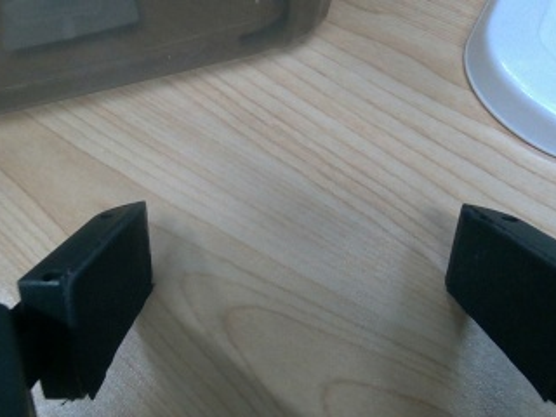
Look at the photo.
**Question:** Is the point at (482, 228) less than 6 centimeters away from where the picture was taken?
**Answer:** no

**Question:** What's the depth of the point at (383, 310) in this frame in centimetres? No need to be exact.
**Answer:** Roughly 10 centimeters.

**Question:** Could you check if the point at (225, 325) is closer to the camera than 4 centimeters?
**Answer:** no

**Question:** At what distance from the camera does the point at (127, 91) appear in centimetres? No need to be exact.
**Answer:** 13 centimeters or so.

